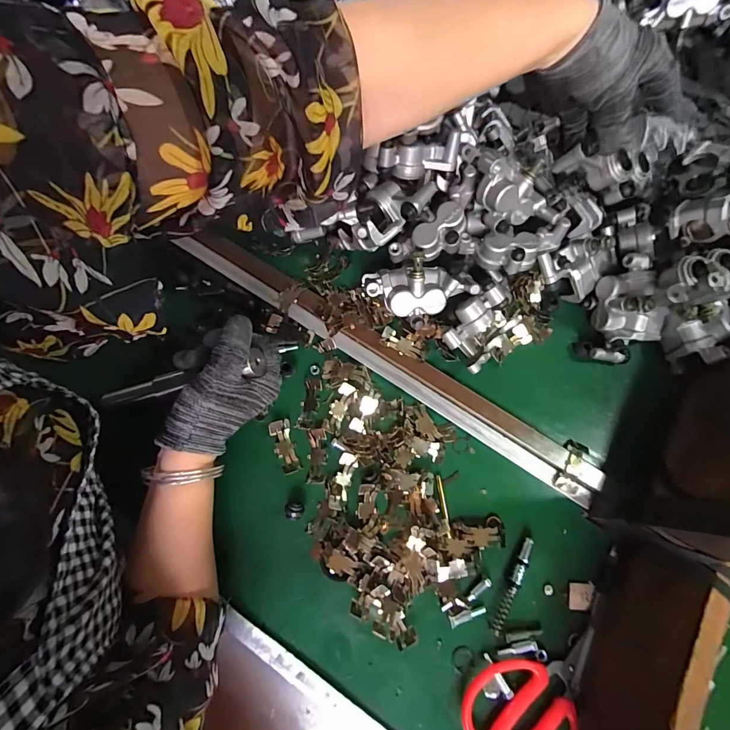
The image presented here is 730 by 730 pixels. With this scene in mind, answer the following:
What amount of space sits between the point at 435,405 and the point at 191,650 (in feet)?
0.945

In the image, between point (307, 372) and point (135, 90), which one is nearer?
point (135, 90)

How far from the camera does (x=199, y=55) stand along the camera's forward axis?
0.544 ft

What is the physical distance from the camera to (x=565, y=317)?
0.440 meters

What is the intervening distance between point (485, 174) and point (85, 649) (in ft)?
1.528

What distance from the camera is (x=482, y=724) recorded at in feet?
1.001

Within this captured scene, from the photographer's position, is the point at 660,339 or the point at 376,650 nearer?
the point at 376,650

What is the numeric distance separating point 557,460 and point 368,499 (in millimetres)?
193

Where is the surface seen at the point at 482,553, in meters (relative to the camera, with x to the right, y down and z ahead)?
(0.110, 0.176, 0.349)

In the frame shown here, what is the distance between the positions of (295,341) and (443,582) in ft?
0.909

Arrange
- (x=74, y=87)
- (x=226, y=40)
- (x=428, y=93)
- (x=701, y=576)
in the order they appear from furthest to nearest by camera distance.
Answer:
(x=701, y=576) > (x=428, y=93) > (x=226, y=40) > (x=74, y=87)

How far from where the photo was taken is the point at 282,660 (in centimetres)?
32.1

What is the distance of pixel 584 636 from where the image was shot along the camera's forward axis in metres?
0.328

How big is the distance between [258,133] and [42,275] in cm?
11.8

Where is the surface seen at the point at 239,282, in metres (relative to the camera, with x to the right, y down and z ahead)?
(-0.141, -0.092, 0.425)

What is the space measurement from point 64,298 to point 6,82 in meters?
0.078

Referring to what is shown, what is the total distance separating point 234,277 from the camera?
0.426m

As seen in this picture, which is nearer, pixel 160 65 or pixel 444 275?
pixel 160 65

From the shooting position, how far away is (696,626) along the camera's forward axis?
259mm

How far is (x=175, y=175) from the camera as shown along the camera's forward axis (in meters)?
0.180

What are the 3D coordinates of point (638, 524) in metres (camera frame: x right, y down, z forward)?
(0.220, 0.128, 0.300)

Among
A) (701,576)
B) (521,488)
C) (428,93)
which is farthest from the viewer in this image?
(521,488)

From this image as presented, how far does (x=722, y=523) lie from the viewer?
237 millimetres
